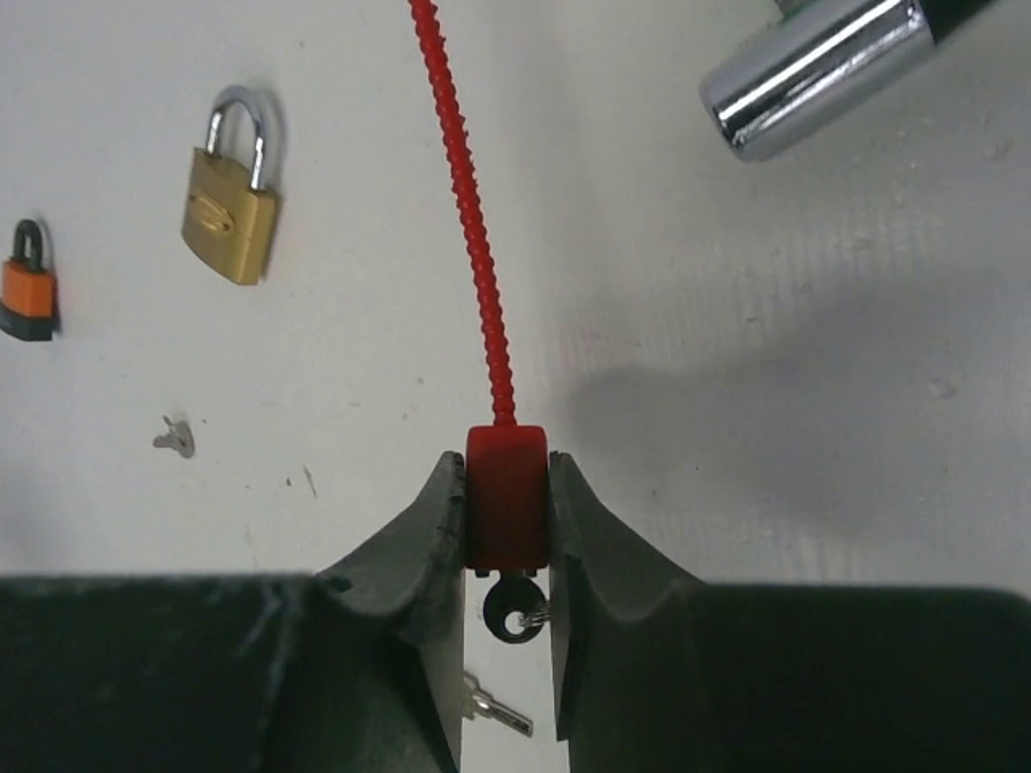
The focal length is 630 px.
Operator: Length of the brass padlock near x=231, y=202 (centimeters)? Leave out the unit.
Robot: 7.3
